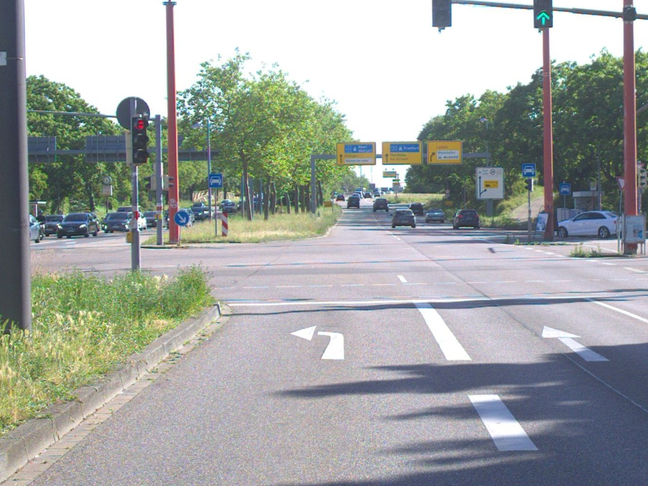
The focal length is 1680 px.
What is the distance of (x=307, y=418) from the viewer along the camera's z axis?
1236 cm

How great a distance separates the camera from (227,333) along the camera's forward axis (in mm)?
20375

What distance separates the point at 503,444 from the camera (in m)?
10.9

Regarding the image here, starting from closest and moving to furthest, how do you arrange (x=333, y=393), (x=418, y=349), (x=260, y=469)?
(x=260, y=469)
(x=333, y=393)
(x=418, y=349)

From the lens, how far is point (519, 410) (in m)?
12.8

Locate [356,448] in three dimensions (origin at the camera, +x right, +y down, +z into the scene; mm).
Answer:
(213, 1320, 10893)

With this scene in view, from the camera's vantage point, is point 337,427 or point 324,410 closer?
point 337,427

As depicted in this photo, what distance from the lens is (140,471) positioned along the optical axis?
982 centimetres

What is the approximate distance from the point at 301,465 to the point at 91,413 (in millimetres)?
2430

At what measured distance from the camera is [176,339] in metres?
17.8

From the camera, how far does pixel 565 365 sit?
1655 centimetres

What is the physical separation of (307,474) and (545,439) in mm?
2184

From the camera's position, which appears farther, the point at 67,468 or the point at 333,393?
the point at 333,393

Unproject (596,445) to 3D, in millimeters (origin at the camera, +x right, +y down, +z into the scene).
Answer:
(1794, 1323, 11022)

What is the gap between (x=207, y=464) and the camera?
1008 centimetres

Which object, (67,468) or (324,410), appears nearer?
(67,468)

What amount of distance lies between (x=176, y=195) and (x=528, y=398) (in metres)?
56.9

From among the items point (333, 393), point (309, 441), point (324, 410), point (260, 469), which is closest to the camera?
point (260, 469)

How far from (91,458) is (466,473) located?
2.33 metres

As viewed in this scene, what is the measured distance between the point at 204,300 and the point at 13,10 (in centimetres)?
707

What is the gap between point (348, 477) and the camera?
9.68 m

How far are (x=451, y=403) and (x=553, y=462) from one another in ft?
10.5

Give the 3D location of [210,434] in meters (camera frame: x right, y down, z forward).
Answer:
(-0.77, 1.29, 11.45)
